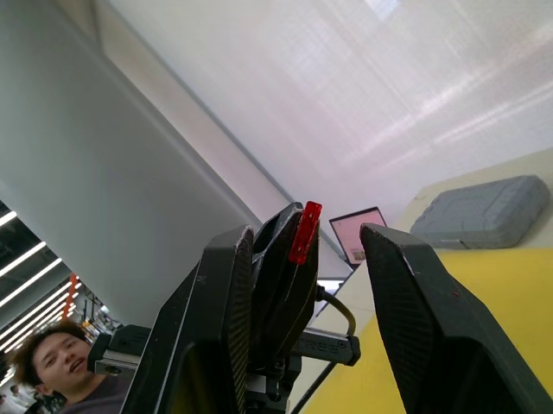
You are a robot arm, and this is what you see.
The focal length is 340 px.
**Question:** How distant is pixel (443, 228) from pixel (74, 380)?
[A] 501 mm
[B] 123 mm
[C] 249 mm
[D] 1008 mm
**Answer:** D

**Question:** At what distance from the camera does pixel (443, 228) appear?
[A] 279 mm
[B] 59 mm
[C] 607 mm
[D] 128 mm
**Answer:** C

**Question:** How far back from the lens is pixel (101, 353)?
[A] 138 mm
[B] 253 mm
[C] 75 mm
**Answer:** A

